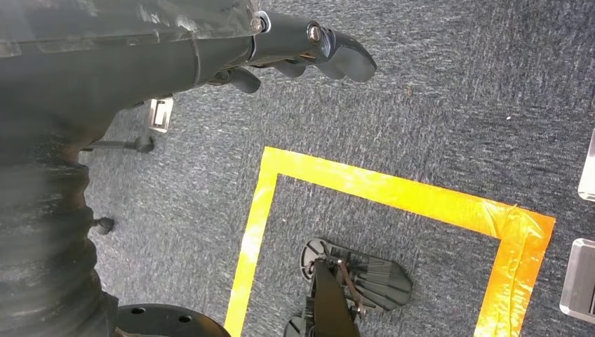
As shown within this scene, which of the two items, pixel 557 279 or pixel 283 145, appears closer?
pixel 557 279

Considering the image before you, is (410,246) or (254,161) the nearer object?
(410,246)

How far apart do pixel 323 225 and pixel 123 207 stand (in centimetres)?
83.0

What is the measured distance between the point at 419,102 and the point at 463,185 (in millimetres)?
180

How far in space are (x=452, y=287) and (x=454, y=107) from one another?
327 millimetres

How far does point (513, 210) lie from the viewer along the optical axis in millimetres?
500

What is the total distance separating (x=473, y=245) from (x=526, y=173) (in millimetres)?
148

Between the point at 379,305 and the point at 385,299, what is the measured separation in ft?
0.062

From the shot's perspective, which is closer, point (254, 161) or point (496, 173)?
point (496, 173)

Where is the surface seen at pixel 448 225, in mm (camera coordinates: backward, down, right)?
(-548, 99, 272)

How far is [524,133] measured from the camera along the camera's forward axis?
19.79 inches

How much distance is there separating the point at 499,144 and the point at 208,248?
75.3cm

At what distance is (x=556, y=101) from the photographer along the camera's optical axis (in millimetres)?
485

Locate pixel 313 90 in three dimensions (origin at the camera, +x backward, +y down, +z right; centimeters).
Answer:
(-72.1, -19.0, 3.4)

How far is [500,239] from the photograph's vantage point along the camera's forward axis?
19.98 inches

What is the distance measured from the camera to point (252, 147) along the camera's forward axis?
811 millimetres

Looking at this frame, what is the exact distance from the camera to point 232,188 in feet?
2.751

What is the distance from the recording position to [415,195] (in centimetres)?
58.0

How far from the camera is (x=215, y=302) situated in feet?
2.780

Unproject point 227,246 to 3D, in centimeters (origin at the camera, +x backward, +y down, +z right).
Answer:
(-83.6, 21.0, -19.7)

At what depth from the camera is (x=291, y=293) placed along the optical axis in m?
0.717
